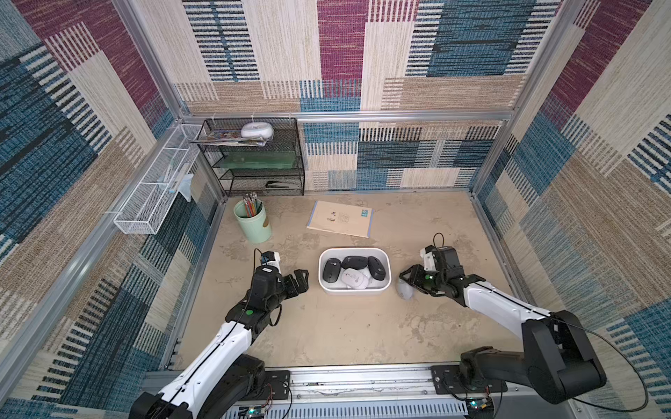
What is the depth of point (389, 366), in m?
0.789
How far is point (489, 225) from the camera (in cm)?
115.8
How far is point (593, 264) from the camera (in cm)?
69.1
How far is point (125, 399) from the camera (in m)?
0.696
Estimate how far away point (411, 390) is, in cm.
74.5
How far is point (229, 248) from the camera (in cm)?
104.7
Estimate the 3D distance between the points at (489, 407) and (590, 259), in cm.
48.0
